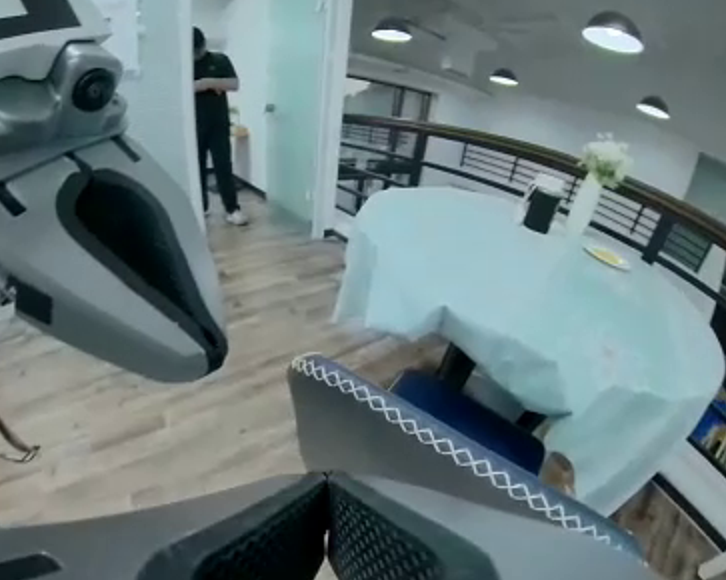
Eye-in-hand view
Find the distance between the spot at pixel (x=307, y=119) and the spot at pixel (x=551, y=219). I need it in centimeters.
It's about 197.6 centimetres.
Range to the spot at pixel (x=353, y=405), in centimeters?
It's 17.4 centimetres away.
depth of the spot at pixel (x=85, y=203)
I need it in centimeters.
Close to 9.5 centimetres.
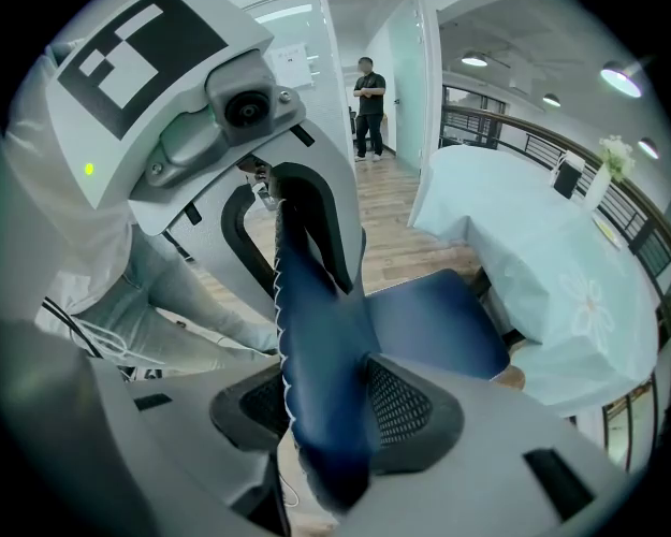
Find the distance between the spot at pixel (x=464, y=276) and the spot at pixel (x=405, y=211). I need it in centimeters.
It's about 85.1 centimetres.
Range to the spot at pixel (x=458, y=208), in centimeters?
It's 23.4 centimetres away.
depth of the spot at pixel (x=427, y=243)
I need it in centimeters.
Close to 116.1 centimetres.
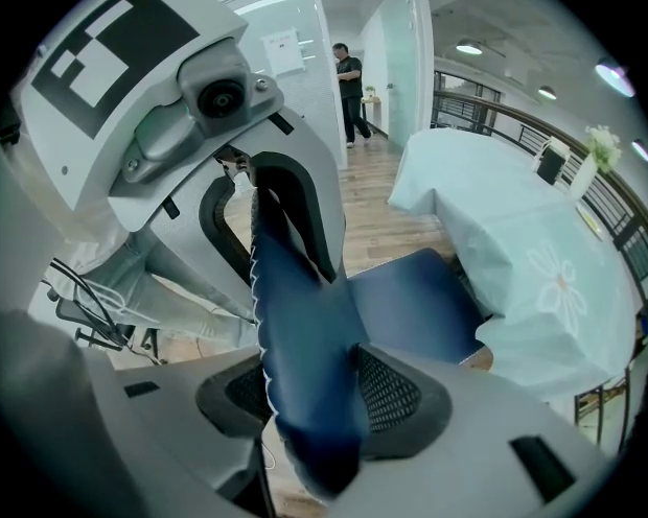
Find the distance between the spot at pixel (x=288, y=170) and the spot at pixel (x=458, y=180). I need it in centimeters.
It's about 31.0 centimetres.
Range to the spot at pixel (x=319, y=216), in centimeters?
It's 10.8 centimetres away.
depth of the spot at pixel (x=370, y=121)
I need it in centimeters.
Close to 310.2 centimetres.
